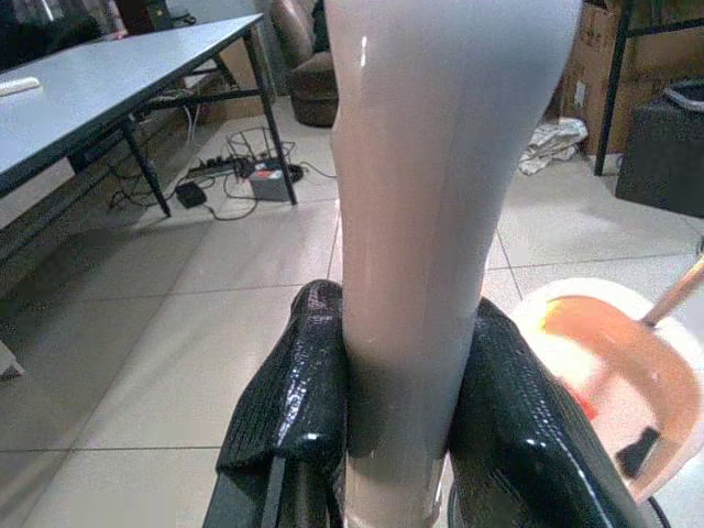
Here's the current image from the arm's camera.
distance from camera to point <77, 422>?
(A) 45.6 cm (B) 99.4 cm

(B)

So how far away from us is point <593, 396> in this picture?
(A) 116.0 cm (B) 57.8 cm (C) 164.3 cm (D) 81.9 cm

(B)

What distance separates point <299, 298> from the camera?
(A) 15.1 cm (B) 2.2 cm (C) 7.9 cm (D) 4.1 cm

(C)

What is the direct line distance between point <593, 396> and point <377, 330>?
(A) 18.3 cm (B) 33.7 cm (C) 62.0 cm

(C)

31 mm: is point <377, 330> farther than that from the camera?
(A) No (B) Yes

(B)

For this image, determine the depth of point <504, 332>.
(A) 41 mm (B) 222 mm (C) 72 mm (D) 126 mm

(C)

